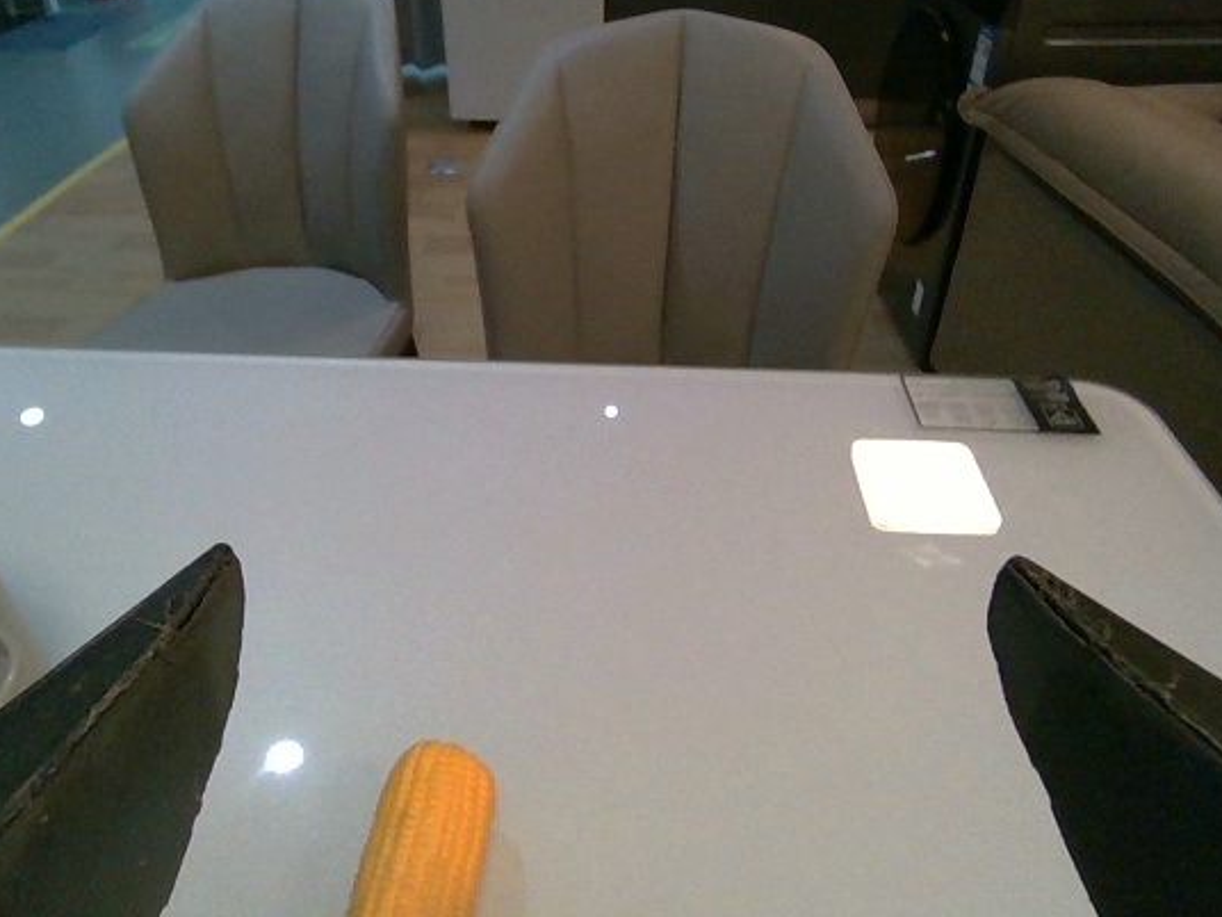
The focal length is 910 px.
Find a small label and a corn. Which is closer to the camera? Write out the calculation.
Small label: at (997, 402), depth ≈ 75.6 cm
Corn: at (422, 833), depth ≈ 37.5 cm
Comparison: 37.5 < 75.6
Closer: corn
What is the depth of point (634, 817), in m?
0.446
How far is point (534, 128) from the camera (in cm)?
97.1
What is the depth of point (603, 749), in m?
0.482
